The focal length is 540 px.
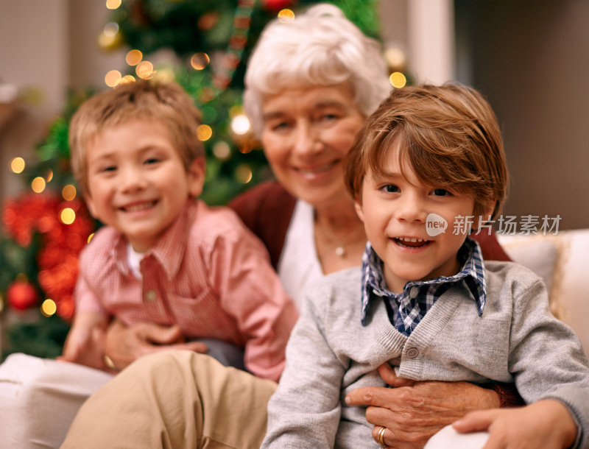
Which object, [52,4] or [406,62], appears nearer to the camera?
[406,62]

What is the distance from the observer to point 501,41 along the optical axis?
116 inches

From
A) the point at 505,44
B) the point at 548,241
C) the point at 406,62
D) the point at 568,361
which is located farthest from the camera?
the point at 505,44

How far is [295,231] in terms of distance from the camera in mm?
1613

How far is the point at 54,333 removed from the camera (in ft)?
7.95

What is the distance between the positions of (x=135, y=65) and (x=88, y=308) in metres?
1.52

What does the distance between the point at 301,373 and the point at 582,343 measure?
0.64 m

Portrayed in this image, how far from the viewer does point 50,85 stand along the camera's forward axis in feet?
9.85

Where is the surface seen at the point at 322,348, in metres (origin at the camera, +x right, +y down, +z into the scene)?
(0.05, 0.25, 1.06)

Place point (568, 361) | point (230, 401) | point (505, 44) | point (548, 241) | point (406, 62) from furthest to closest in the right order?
point (505, 44), point (406, 62), point (548, 241), point (230, 401), point (568, 361)

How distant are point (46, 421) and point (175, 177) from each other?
2.07 ft

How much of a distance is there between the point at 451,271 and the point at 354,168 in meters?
0.28

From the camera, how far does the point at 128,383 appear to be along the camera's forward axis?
1.07m

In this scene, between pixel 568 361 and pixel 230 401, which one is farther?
pixel 230 401

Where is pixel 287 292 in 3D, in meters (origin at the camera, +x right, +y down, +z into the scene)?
(-0.02, 0.20, 1.55)

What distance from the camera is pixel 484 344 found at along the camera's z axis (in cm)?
93

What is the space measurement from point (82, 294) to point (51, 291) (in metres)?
0.87

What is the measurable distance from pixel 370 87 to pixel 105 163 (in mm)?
722

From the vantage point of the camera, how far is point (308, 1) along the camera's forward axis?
2.33 m

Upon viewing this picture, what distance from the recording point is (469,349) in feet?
3.07

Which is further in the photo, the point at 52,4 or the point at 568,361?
the point at 52,4

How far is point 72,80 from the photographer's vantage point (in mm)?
3172

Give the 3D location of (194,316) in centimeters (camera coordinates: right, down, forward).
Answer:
(-27, 24, 143)
